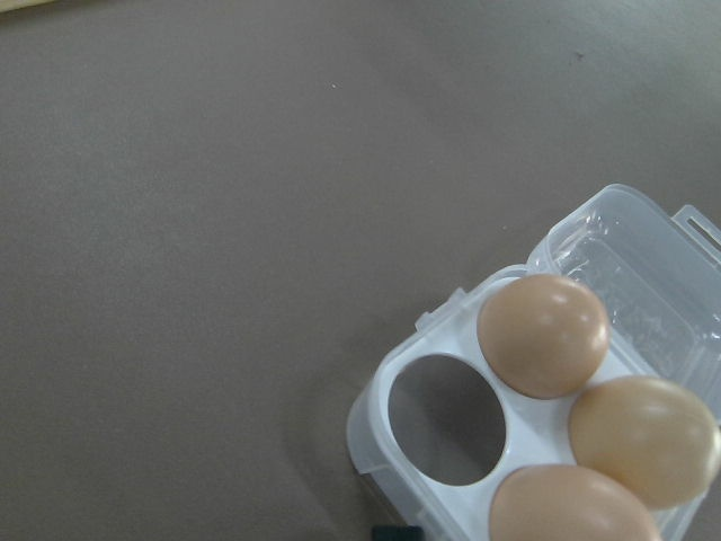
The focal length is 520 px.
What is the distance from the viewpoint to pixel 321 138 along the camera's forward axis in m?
0.257

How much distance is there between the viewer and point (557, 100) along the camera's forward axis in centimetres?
34.0

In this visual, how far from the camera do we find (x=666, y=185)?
1.080 feet

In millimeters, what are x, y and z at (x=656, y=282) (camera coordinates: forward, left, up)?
(268, -151, -4)

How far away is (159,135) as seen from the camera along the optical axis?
0.747 feet

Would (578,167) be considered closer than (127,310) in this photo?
No

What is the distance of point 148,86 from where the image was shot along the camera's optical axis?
0.240m

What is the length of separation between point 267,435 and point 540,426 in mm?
92

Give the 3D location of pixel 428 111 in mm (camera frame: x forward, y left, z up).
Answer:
(294, -38, 91)

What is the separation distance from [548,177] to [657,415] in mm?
168

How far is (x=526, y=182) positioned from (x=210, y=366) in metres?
0.197

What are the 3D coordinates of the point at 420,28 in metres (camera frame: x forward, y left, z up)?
(0.335, -0.038, 0.156)

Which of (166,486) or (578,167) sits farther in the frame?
(578,167)

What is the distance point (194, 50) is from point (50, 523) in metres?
0.215

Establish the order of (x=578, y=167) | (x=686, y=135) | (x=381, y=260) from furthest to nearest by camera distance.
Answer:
(x=686, y=135), (x=578, y=167), (x=381, y=260)

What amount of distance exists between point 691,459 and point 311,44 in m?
0.261

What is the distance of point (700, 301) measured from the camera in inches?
10.23

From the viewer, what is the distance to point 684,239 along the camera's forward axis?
25.8cm

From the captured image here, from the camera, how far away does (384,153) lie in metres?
0.265

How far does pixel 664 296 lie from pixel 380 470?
7.32 inches

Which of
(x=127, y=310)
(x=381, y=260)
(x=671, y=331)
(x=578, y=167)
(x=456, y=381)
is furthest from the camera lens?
(x=578, y=167)

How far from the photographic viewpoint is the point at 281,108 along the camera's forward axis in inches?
10.20

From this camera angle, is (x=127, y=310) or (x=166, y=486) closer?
(x=166, y=486)
